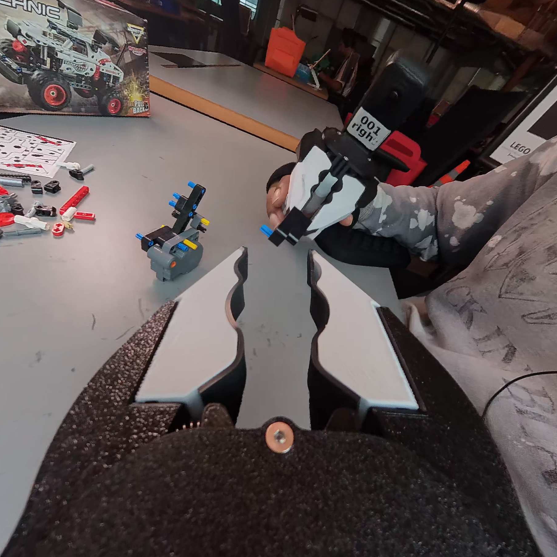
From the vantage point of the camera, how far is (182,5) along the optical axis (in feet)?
9.79

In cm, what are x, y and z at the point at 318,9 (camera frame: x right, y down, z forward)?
(68.3, -459.4, 421.1)

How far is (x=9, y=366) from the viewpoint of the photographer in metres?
0.15

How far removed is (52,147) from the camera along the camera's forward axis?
32.0 centimetres

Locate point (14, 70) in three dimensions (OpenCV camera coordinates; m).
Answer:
(-0.340, -0.269, 0.318)

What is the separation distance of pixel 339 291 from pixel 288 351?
0.458 feet

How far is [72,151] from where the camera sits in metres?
0.33

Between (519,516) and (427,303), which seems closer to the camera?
(519,516)

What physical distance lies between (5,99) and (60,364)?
1.322 ft

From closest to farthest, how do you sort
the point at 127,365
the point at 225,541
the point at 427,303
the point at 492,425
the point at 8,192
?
the point at 225,541
the point at 127,365
the point at 492,425
the point at 8,192
the point at 427,303

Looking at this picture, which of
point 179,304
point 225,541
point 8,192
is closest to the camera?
point 225,541

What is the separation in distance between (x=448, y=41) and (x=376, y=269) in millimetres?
6536

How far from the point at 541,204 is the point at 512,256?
0.07 metres

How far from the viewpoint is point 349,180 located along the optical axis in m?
0.24

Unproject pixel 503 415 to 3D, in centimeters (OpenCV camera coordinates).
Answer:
(17.0, 10.4, 18.8)

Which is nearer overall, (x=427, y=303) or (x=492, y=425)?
(x=492, y=425)

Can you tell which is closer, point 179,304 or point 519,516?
point 519,516

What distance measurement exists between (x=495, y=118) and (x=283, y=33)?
7.183ft

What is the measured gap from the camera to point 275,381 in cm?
20.2

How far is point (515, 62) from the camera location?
430.1cm

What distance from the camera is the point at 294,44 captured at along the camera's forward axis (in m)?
2.18

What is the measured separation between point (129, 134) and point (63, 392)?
430 millimetres

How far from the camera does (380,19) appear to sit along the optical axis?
14.369 ft
